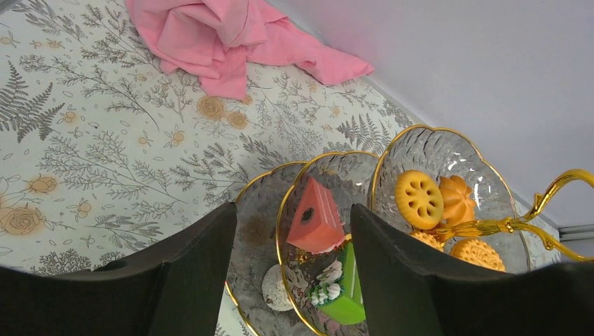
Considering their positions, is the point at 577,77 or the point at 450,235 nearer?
the point at 450,235

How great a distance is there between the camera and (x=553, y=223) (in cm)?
77.2

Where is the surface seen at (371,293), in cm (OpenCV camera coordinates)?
(2.7, 4.5, 11.0)

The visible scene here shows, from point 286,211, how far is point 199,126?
19.8 centimetres

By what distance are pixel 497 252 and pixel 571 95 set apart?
1.433 feet

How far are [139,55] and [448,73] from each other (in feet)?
1.663

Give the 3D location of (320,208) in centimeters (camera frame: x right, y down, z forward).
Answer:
(2.0, 3.5, 27.9)

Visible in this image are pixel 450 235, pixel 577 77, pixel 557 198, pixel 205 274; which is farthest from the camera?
pixel 557 198

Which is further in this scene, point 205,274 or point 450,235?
point 450,235

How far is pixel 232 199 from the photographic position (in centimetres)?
39.6

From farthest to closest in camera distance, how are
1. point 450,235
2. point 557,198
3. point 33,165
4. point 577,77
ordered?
1. point 557,198
2. point 577,77
3. point 33,165
4. point 450,235

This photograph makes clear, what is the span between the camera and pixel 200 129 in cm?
40.6

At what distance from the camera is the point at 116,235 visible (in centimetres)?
32.4

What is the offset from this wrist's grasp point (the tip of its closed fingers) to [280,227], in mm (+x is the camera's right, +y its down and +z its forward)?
(-15, 33, 132)

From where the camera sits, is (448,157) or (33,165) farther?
(33,165)

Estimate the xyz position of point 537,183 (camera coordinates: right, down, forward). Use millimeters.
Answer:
(554, 29, 691)

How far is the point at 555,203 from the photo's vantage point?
0.726 m

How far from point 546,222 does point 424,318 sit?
2.995 feet

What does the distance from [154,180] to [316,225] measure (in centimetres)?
21.2

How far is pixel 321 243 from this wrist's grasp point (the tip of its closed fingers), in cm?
13.6

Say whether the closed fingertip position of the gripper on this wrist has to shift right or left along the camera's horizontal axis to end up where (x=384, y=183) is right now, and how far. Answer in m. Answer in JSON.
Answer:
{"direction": "right", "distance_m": 0.061}

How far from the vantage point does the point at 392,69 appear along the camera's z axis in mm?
578

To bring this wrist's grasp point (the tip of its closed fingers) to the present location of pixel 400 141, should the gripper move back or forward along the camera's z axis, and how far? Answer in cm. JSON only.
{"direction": "forward", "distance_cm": 6.6}

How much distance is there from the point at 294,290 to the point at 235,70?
0.316 metres

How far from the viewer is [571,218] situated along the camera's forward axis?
2.464ft

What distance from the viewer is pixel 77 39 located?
0.368 m

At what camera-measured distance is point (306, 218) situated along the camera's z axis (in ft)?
0.924
